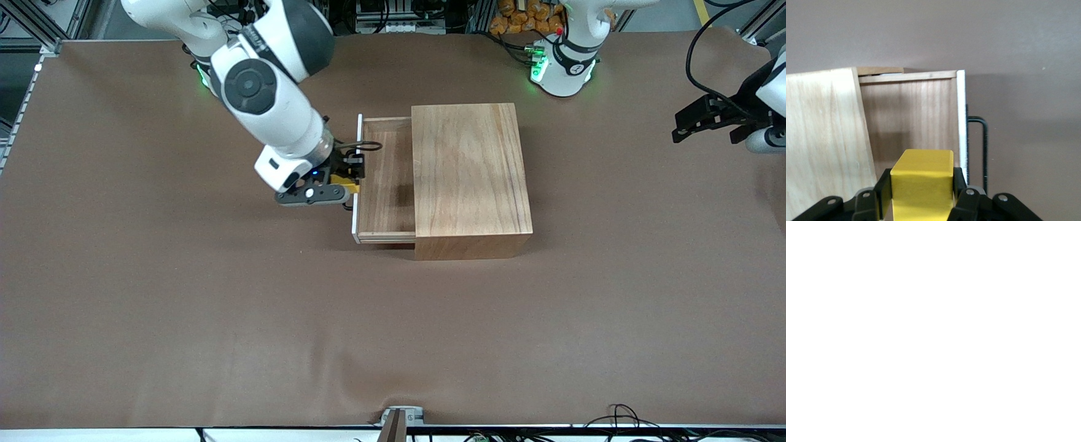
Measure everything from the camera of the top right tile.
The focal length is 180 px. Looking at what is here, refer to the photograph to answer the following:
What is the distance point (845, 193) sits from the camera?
0.285 meters

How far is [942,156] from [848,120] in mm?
158

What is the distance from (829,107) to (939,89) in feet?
0.548

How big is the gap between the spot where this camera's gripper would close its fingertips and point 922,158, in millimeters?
16

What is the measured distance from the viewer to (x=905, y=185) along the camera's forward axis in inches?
5.65

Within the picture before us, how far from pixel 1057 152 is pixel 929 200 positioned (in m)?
0.392

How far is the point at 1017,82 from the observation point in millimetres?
390

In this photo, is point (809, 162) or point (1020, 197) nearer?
point (809, 162)

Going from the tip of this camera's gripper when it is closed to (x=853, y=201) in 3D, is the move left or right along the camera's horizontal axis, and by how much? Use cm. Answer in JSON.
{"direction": "left", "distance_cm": 4.3}

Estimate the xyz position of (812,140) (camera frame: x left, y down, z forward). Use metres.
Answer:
(0.188, 0.045, 0.272)

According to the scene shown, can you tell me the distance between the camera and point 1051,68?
372mm

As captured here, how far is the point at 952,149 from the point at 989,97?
0.167 metres

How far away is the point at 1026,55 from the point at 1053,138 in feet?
0.645

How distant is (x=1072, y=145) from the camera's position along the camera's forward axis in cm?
39.9

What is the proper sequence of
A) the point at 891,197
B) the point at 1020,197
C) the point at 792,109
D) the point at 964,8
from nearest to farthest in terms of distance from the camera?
the point at 891,197 < the point at 792,109 < the point at 964,8 < the point at 1020,197

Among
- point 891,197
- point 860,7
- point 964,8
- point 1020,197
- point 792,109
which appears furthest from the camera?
point 1020,197

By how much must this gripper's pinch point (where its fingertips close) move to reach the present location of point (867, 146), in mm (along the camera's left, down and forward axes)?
(87, -8, 93)

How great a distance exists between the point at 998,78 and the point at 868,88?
27.3 cm

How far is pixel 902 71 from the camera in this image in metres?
0.417

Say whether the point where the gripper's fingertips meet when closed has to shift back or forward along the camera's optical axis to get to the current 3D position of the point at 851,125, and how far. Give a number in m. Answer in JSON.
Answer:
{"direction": "forward", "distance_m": 0.089}

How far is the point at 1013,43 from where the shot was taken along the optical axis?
37.5 cm

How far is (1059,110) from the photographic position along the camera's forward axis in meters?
0.387

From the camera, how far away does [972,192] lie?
0.373 feet

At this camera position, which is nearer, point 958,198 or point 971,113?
point 958,198

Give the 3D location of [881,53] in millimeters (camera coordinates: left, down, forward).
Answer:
(129, -140, 431)

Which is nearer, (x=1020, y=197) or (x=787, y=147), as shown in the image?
(x=787, y=147)

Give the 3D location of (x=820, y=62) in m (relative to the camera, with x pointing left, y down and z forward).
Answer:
(0.304, -0.130, 0.468)
